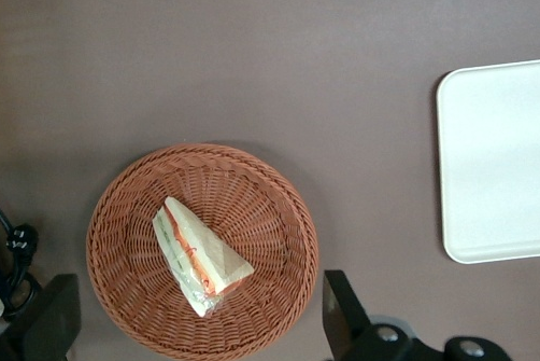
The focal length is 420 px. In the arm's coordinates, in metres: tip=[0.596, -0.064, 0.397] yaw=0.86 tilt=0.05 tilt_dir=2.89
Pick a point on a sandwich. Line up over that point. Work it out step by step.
Sandwich: at (198, 257)
Spot straight below the gripper: (252, 141)
Gap right in the image ≈ -0.060 m
Gap up in the image ≈ -0.120 m
Image right, in the arm's axes = (cos(yaw), sin(yaw)) = (cos(0.86), sin(0.86)) = (0.652, 0.758)
Image up, in the arm's axes = (-sin(yaw), cos(yaw)) = (-0.758, 0.652)
Move = gap right * image right + gap up * image up = -0.060 * (0.652, 0.758) + (-0.120) * (-0.758, 0.652) = (0.052, -0.124) m
New position = tip + move = (0.596, -0.064) + (0.052, -0.124) = (0.648, -0.188) m
Distance to move = sqrt(0.052^2 + (-0.124)^2) = 0.134 m
Lined up before moving (within 0.02 m)? 0.134 >= 0.02, so no
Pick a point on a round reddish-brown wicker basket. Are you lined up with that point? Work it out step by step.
Round reddish-brown wicker basket: at (123, 228)
Spot straight below the gripper: (252, 141)
Gap right in the image ≈ -0.174 m
Gap up in the image ≈ -0.114 m
Image right, in the arm's axes = (cos(yaw), sin(yaw)) = (cos(0.86), sin(0.86)) = (0.652, 0.758)
Image up, in the arm's axes = (-sin(yaw), cos(yaw)) = (-0.758, 0.652)
Move = gap right * image right + gap up * image up = -0.174 * (0.652, 0.758) + (-0.114) * (-0.758, 0.652) = (-0.027, -0.206) m
New position = tip + move = (0.596, -0.064) + (-0.027, -0.206) = (0.569, -0.270) m
Distance to move = sqrt((-0.027)^2 + (-0.206)^2) = 0.208 m
Lined up (within 0.02 m)? 0.208 >= 0.02, so no
